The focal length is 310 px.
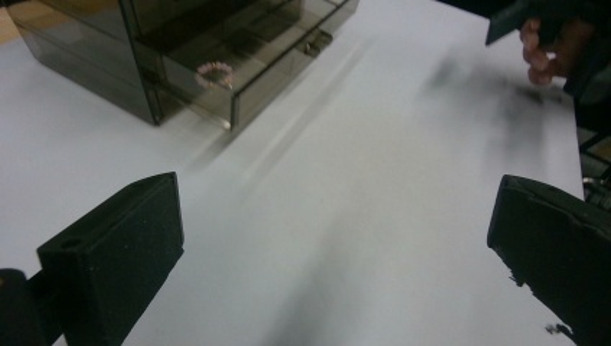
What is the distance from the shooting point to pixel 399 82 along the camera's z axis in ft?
1.077

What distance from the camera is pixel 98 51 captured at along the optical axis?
8.17 inches

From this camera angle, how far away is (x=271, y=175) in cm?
23.1

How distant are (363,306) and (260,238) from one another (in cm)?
7.5

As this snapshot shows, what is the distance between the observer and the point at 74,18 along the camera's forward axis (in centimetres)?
19.7

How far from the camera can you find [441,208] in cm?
23.8

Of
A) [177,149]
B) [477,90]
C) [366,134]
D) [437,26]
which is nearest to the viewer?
[177,149]

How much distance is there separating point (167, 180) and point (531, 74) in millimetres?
389

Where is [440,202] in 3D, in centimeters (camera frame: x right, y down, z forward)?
(10.4, 2.3, 24.1)

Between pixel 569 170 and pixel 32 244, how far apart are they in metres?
0.417

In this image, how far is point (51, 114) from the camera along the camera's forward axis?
9.16 inches

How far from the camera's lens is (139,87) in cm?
21.1

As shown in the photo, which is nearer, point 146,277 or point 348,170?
point 146,277

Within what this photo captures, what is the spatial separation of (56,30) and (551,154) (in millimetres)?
424

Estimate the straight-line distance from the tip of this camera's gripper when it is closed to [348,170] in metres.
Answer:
0.134

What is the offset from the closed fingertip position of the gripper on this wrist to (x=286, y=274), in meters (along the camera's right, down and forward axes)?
(-0.021, 0.054, 0.075)

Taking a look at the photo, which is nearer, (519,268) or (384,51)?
(519,268)

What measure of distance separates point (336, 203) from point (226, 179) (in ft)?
0.262

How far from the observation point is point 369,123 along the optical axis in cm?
28.2

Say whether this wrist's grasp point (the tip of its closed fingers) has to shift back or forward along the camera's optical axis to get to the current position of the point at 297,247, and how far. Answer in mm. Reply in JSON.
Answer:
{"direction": "forward", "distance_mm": 86}

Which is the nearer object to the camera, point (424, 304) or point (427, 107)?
point (424, 304)

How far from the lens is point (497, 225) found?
8.3 cm

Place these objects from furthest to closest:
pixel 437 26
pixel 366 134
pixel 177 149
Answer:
pixel 437 26 → pixel 366 134 → pixel 177 149

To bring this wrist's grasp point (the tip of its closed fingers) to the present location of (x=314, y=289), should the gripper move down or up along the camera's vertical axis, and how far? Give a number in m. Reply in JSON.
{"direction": "down", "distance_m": 0.061}

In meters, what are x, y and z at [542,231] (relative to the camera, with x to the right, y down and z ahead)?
(0.054, 0.013, 0.070)

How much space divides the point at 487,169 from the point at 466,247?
8.8cm

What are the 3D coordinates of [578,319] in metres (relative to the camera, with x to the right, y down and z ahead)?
(0.056, 0.030, 0.064)
